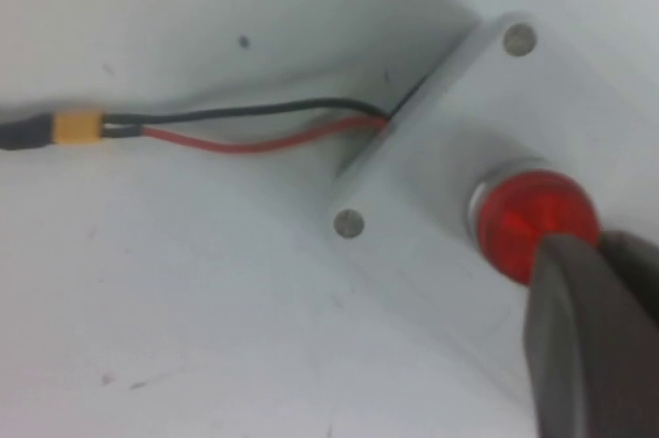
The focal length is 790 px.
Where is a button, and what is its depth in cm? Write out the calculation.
Location: (525, 210)
Edge pixels: (478, 246), (580, 186)
Size in the image = sqrt((580 - 478)**2 + (246 - 186)**2) = 118 px
Actual size ~ 2.6 cm
Distance from the camera = focal length * actual size / size in the image = 790 * 2.6 / 118 = 17.4 cm
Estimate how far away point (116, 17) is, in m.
0.269
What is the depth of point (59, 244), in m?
0.280
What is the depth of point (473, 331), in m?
0.201
